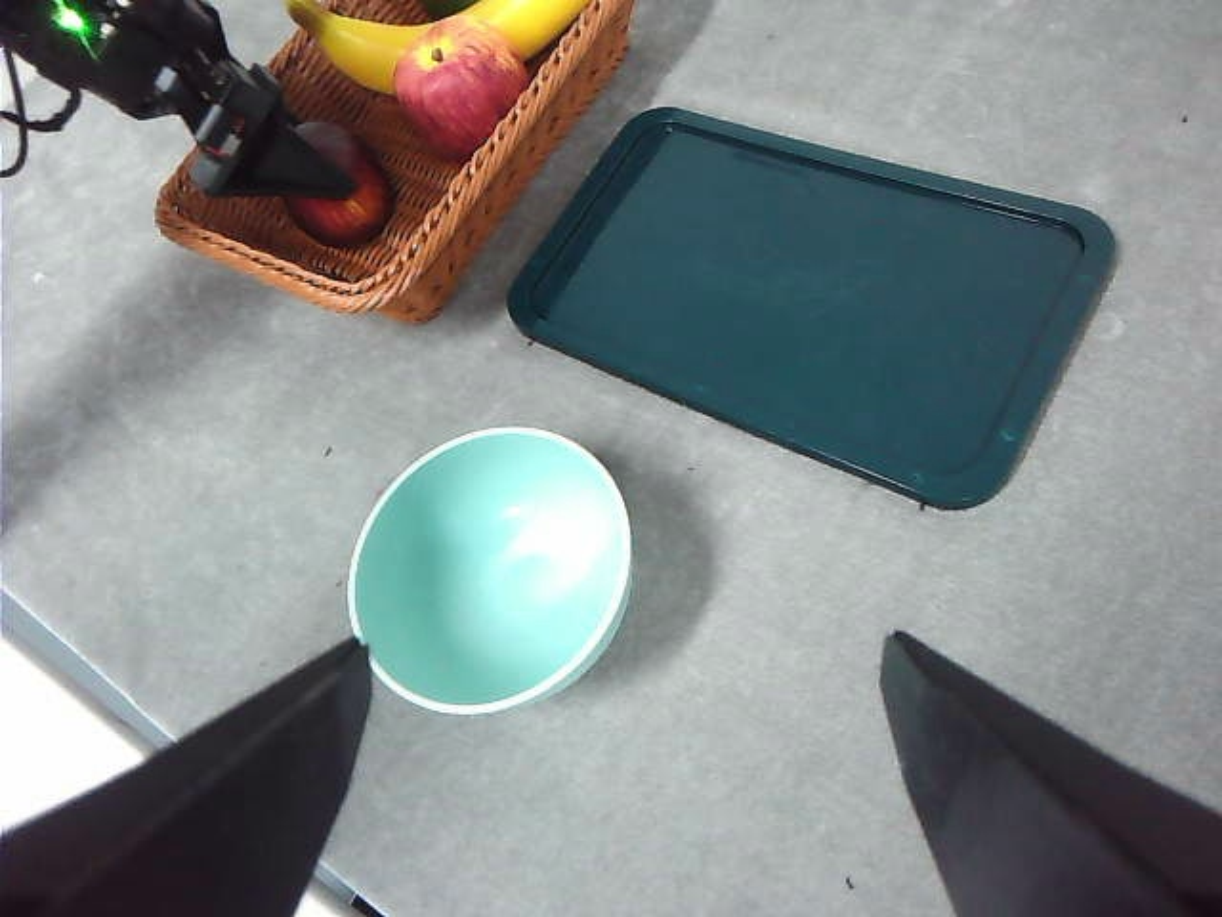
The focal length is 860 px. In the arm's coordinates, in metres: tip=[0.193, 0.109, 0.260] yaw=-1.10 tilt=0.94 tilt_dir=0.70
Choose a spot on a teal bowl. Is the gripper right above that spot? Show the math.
Teal bowl: pixel (489, 574)
Going straight down, the gripper lands at: (808, 853)
Error right in the image ≈ -0.133 m
Error up in the image ≈ 0.119 m
Image right, in the arm's axes = (cos(yaw), sin(yaw)) = (cos(-1.10), sin(-1.10)) = (0.454, -0.891)
Image up, in the arm's axes = (-sin(yaw), cos(yaw)) = (0.891, 0.454)
Move = error right × image right + error up × image up = -0.133 × (0.454, -0.891) + 0.119 × (0.891, 0.454) = (0.046, 0.173) m
Target = tip + move = (0.193, 0.109) + (0.046, 0.173) = (0.239, 0.282) m
Distance to move = √(0.046² + 0.173²) = 0.179 m
Lined up (within 0.02 m)? 0.179 ≥ 0.02, so no
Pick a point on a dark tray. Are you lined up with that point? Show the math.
Dark tray: pixel (881, 316)
Going straight down, the gripper lands at: (808, 853)
Error right in the image ≈ 0.059 m
Error up in the image ≈ 0.228 m
Image right, in the arm's axes = (cos(yaw), sin(yaw)) = (cos(-1.10), sin(-1.10)) = (0.454, -0.891)
Image up, in the arm's axes = (-sin(yaw), cos(yaw)) = (0.891, 0.454)
Move = error right × image right + error up × image up = 0.059 × (0.454, -0.891) + 0.228 × (0.891, 0.454) = (0.230, 0.051) m
Target = tip + move = (0.193, 0.109) + (0.230, 0.051) = (0.423, 0.160) m
Distance to move = √(0.230² + 0.051²) = 0.236 m
Lined up (within 0.02 m)? 0.236 ≥ 0.02, so no
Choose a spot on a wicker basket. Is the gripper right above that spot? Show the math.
Wicker basket: pixel (401, 276)
Going straight down, the gripper lands at: (808, 853)
Error right in the image ≈ -0.161 m
Error up in the image ≈ 0.249 m
Image right, in the arm's axes = (cos(yaw), sin(yaw)) = (cos(-1.10), sin(-1.10)) = (0.454, -0.891)
Image up, in the arm's axes = (-sin(yaw), cos(yaw)) = (0.891, 0.454)
Move = error right × image right + error up × image up = -0.161 × (0.454, -0.891) + 0.249 × (0.891, 0.454) = (0.149, 0.256) m
Target = tip + move = (0.193, 0.109) + (0.149, 0.256) = (0.342, 0.365) m
Distance to move = √(0.149² + 0.256²) = 0.296 m
Lined up (within 0.02 m)? 0.296 ≥ 0.02, so no
